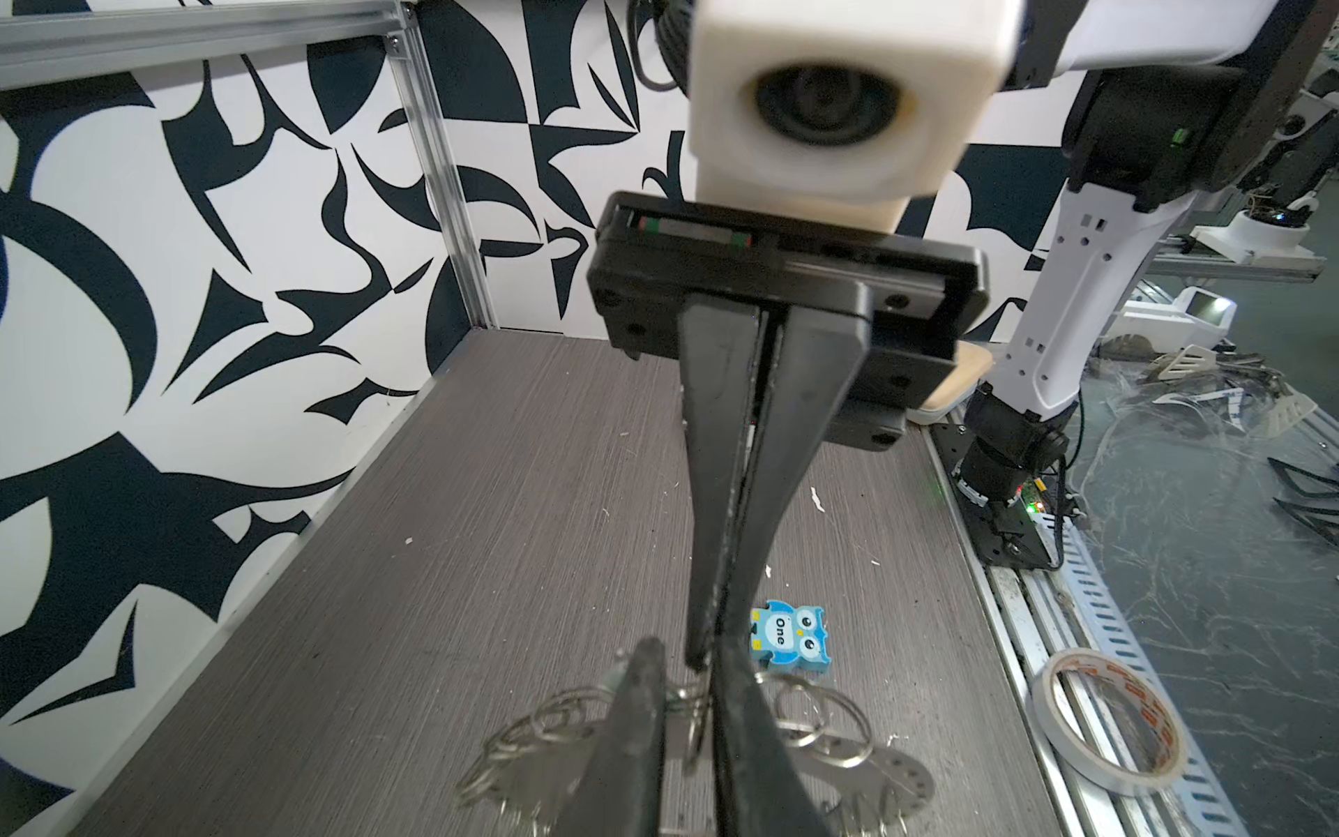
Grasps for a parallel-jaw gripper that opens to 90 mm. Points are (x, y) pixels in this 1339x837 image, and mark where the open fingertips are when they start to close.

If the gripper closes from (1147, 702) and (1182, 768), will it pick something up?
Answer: No

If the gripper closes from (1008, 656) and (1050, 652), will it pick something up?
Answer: No

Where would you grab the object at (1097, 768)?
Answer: [[1126, 752], [1174, 807]]

